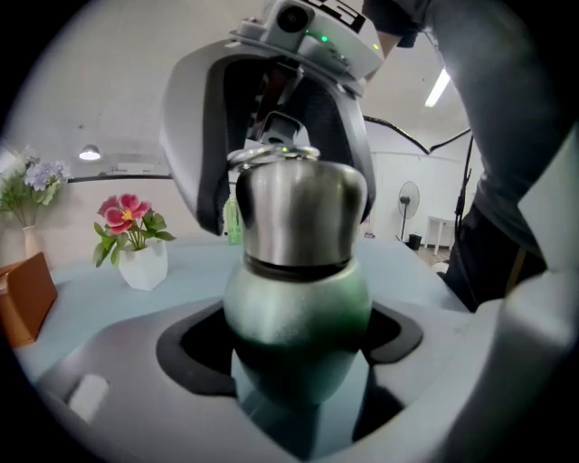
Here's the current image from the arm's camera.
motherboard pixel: Not in view
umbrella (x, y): Not visible
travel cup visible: Yes
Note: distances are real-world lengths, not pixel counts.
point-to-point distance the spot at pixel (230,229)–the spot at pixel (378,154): 334.3 cm
